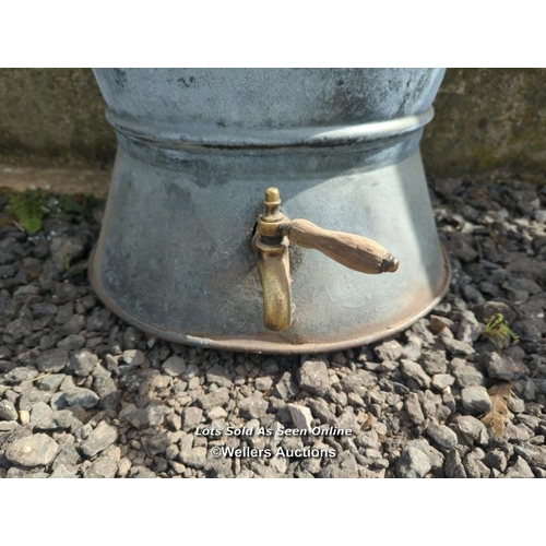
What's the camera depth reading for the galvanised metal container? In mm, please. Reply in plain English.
Looking through the camera, the galvanised metal container is about 663 mm away.
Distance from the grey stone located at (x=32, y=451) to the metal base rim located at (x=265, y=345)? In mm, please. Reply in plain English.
The distance of the metal base rim located at (x=265, y=345) from the grey stone located at (x=32, y=451) is about 225 mm.
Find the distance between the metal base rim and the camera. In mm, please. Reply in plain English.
From the lens, the metal base rim is about 723 mm away.
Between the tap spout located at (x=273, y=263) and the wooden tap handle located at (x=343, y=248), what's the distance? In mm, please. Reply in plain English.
The distance from the tap spout located at (x=273, y=263) to the wooden tap handle located at (x=343, y=248) is 77 mm.
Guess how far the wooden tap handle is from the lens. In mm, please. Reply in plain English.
The depth of the wooden tap handle is 617 mm.
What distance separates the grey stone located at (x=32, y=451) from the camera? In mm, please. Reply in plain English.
Relative to the camera, the grey stone located at (x=32, y=451) sits at a depth of 670 mm.
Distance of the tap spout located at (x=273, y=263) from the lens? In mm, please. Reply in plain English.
In this image, the depth of the tap spout located at (x=273, y=263) is roughly 669 mm.
